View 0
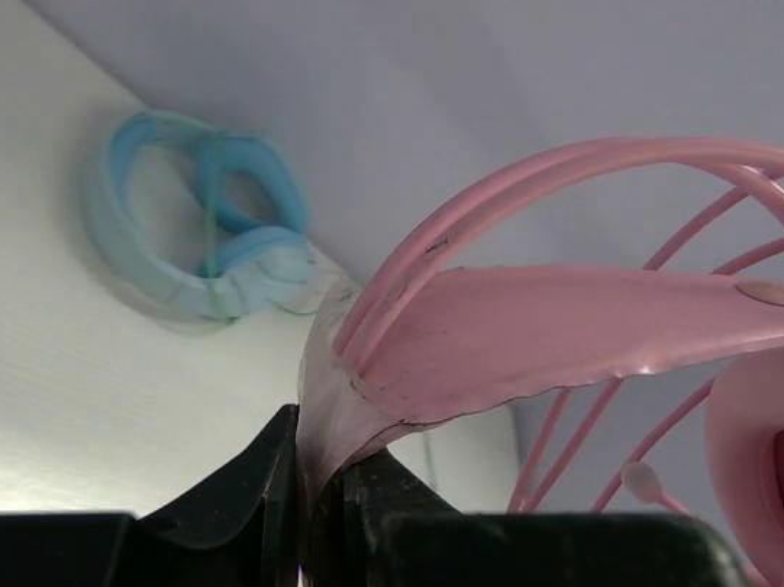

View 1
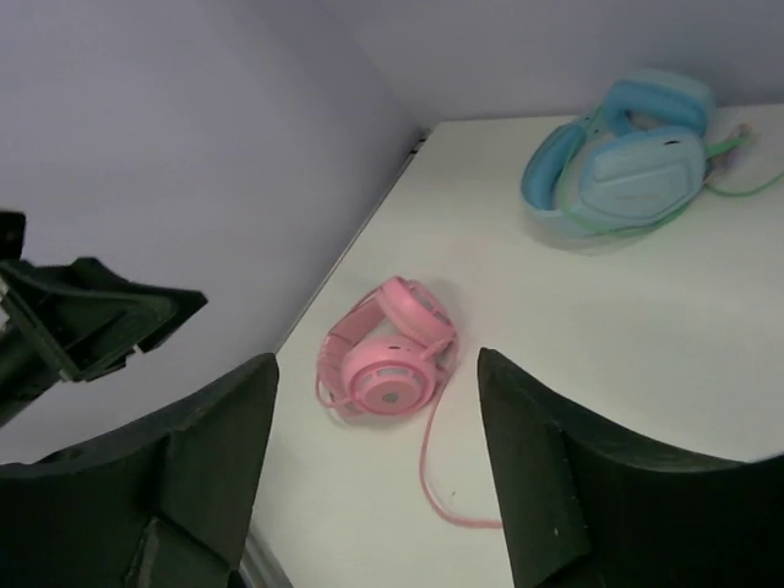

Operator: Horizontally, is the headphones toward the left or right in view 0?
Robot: left
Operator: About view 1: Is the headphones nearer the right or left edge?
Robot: right
